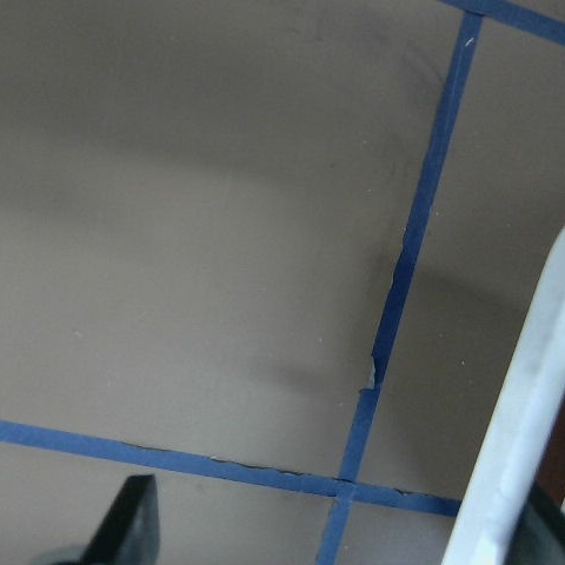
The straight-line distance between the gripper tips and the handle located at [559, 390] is 71 mm.
